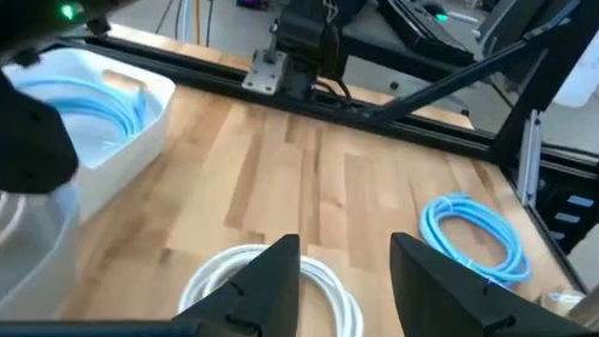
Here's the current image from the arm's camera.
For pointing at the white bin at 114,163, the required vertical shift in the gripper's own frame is down.
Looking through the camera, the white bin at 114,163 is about 0.379 m away.
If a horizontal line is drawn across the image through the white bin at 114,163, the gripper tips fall below it.
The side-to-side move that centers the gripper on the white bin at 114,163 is 0.200 m to the left.
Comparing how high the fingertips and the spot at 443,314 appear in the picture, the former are higher.
